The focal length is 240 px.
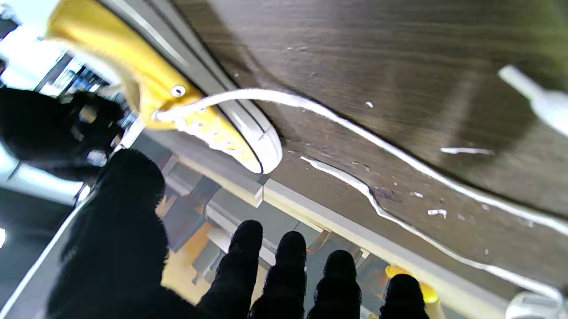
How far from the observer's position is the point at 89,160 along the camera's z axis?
213mm

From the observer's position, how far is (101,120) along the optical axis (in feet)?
0.733

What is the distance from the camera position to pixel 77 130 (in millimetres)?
209

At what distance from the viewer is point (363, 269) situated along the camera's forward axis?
464 millimetres
